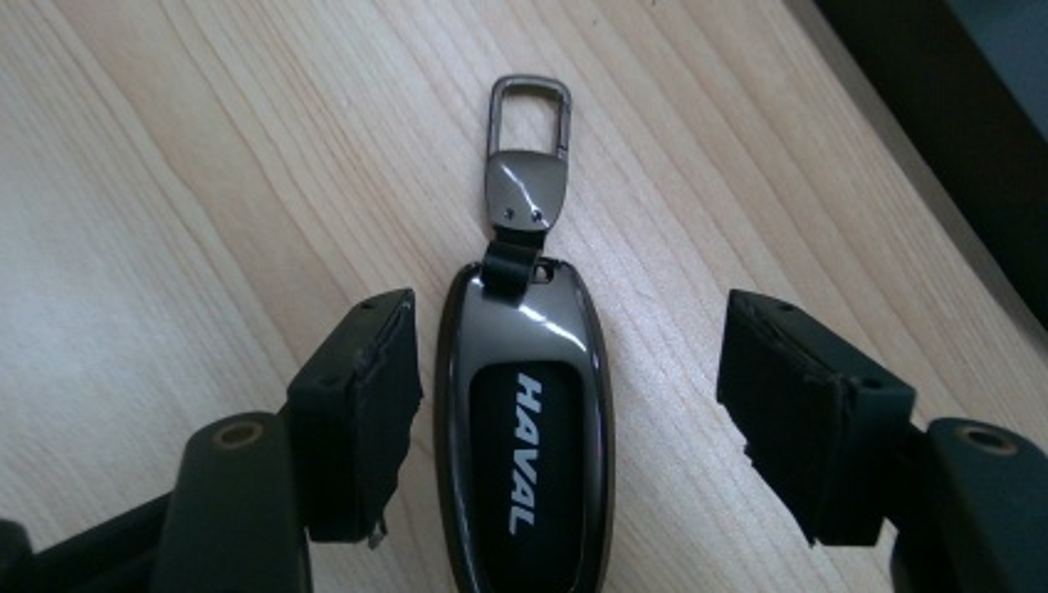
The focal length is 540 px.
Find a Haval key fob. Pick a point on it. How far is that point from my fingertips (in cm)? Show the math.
Where the fingertips would meet: pixel (565, 327), depth ≈ 11.2 cm
Haval key fob: pixel (525, 438), depth ≈ 12.7 cm
Forward = object depth - fingertip depth = 12.7 - 11.2 = 1.5 cm
Right of the fingertips ≈ -0.8 cm
Down from the fingertips ≈ 2.7 cm
Straight-line distance = √(forward² + right² + down²) = √(1.5² + (-0.8)² + 2.7²) = 3.2 cm
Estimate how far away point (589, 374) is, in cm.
12.6
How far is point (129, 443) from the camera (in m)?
0.13
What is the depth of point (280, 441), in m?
0.07
